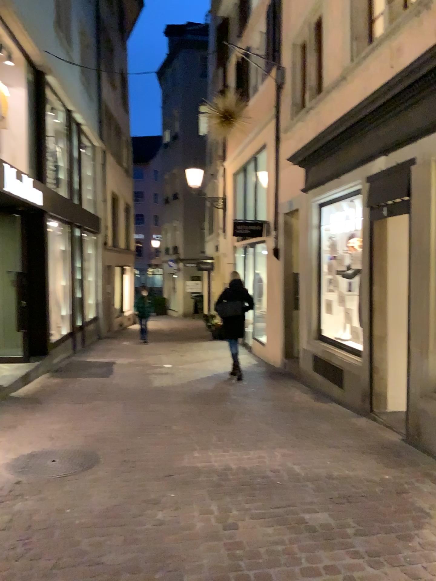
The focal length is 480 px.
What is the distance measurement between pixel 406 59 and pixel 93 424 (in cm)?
444

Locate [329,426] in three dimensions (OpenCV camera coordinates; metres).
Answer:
(1.10, 1.39, 4.72)

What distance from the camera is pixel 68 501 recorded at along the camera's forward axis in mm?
3172

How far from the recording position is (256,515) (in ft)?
9.71

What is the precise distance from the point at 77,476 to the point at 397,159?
149 inches

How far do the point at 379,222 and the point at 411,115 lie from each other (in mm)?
1010

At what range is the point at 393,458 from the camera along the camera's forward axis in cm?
386

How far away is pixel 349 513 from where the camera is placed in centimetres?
295

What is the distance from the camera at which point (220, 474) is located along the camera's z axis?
362 cm

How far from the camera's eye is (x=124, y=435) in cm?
457

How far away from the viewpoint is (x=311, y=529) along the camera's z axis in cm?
277

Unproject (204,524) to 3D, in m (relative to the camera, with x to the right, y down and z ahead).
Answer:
(-0.08, 1.42, 2.86)

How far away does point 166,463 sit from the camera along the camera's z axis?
3.88 m

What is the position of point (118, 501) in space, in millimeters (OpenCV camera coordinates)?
(-651, 1431, 3176)

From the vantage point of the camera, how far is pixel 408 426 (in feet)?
13.7
